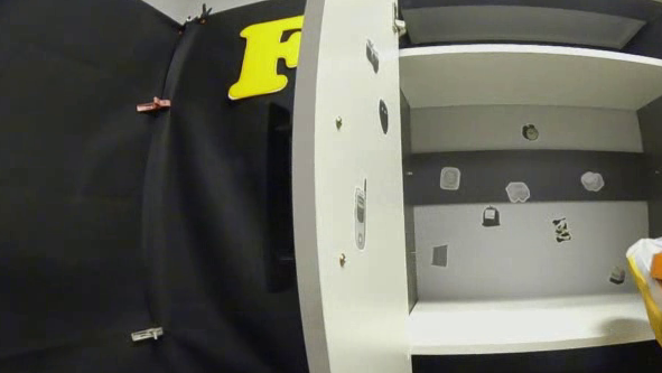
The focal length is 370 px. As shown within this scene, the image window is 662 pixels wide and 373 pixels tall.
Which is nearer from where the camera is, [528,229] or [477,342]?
[477,342]

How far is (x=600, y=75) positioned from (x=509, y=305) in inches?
19.20

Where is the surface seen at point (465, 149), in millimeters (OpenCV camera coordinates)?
(258, -89, 668)

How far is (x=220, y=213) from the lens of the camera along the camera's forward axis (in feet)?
3.10

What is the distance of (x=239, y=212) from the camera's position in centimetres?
94.3

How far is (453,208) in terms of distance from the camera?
663 mm

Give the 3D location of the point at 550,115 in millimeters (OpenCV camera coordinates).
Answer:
(427, -184, 618)

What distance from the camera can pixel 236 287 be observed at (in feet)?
2.96

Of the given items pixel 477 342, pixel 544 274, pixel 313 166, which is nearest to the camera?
pixel 313 166

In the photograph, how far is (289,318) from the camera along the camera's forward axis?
0.87 metres

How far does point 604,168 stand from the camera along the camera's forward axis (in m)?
0.57

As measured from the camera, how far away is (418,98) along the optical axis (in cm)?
65.0

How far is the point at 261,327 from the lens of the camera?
87.3 centimetres

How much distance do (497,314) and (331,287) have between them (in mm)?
416

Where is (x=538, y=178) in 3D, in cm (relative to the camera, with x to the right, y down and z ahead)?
(39.6, -3.1, 61.4)

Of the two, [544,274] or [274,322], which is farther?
[274,322]

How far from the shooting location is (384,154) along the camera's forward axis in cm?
35.8

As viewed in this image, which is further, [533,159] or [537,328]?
[533,159]

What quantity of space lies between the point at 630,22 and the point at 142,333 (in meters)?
1.37

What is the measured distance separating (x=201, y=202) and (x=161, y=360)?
505 mm

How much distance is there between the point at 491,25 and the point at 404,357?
68.4 centimetres

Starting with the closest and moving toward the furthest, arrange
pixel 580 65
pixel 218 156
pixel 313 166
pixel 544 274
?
pixel 313 166, pixel 580 65, pixel 544 274, pixel 218 156

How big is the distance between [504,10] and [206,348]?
1.14 metres
